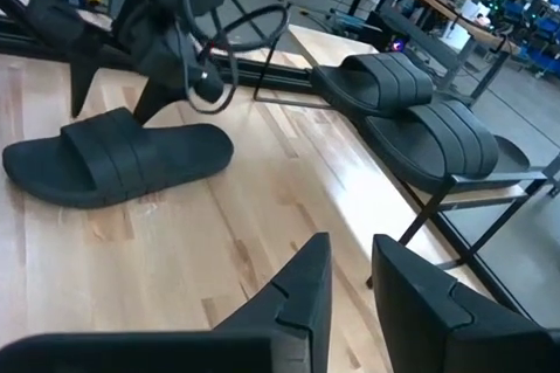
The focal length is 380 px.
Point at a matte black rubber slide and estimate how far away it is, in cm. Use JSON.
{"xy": [111, 160], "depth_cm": 37.9}
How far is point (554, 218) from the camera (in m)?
2.927
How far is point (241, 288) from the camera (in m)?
0.391
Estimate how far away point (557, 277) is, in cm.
231.1
